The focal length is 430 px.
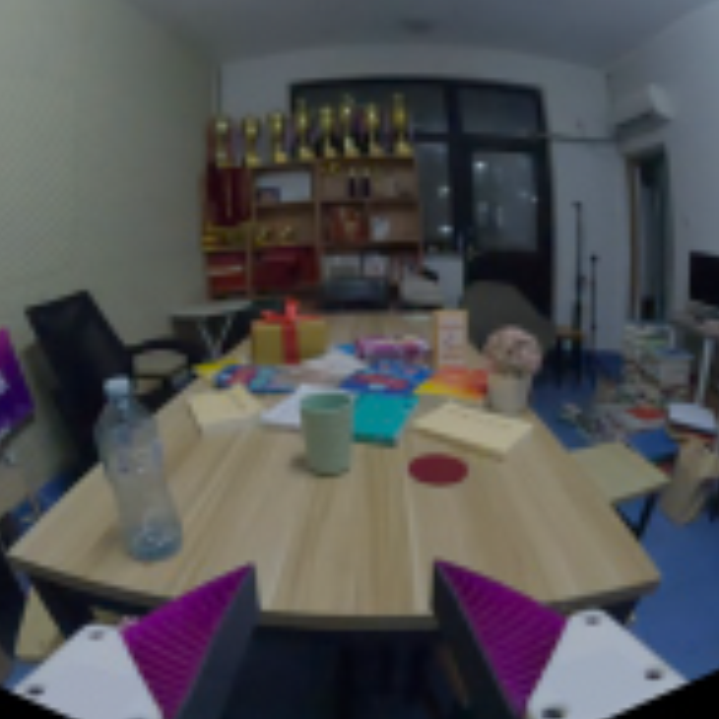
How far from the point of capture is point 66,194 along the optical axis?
1.72 m

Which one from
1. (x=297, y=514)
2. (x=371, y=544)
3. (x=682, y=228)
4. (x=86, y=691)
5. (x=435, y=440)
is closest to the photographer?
(x=86, y=691)

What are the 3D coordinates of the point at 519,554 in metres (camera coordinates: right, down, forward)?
(0.188, 0.219, 0.436)

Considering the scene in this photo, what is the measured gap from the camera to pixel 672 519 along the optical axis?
1.49 metres

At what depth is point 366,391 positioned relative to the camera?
0.94m

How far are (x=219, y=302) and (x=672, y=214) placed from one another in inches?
151.31

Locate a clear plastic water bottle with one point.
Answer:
(140, 470)

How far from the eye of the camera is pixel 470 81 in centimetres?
329.3

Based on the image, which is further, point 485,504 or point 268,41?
point 268,41

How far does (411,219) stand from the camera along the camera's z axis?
354.0 cm

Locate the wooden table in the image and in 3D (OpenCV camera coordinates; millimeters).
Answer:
(307, 539), at (-61, 212, 476)

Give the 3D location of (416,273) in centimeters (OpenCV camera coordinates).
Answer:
(47.0, -72.1, 351.0)

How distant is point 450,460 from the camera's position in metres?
0.66

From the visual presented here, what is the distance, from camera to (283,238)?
3557mm

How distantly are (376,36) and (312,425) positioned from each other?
400.8 centimetres

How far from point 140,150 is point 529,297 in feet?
11.44

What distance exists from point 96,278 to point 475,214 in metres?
3.11

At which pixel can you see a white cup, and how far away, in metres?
[327,430], 0.605 metres

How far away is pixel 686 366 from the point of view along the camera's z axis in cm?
191.2

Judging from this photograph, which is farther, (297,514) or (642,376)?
(642,376)
